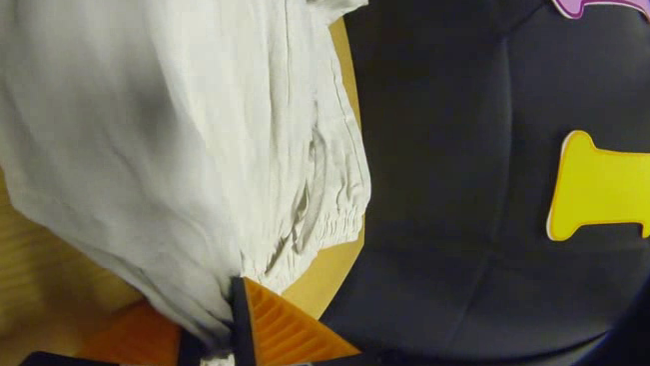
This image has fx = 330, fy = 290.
depth reading for the spot at [72, 255]: 75 mm
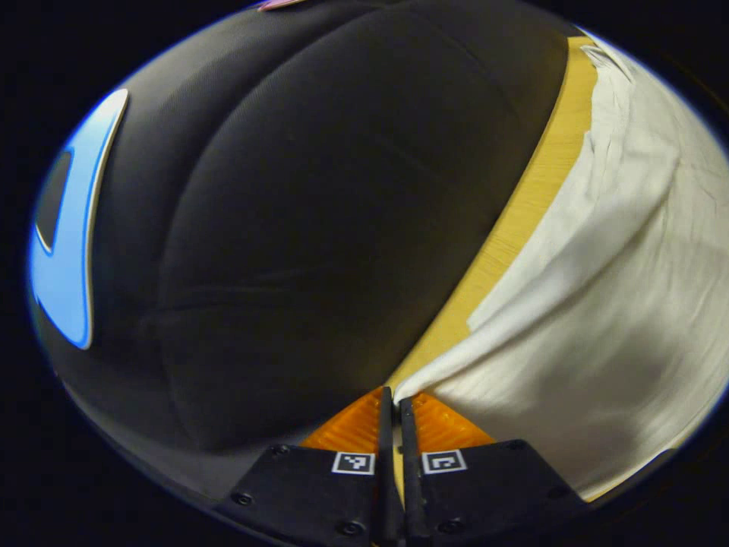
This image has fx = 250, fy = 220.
depth reading for the light wooden bench at pixel [515, 228]: 217 mm
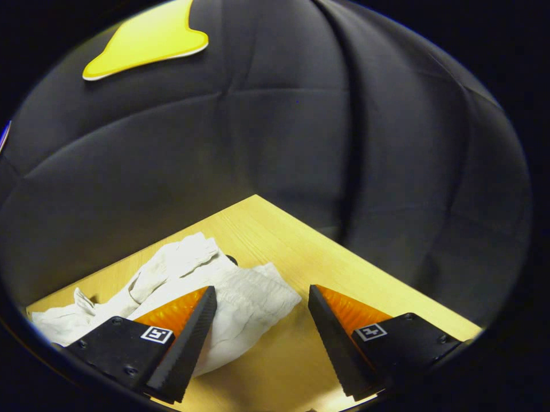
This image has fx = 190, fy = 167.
depth reading for the spot at [129, 209]: 235 mm
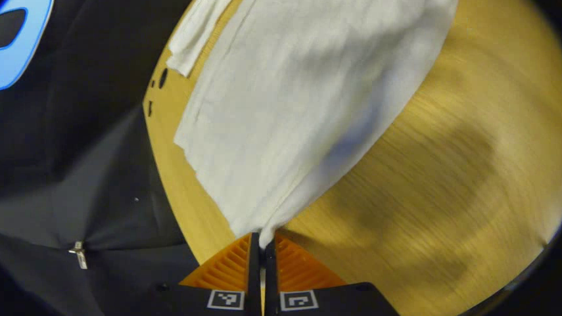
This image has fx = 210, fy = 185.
depth reading for the white trousers at pixel [326, 66]: 135 mm
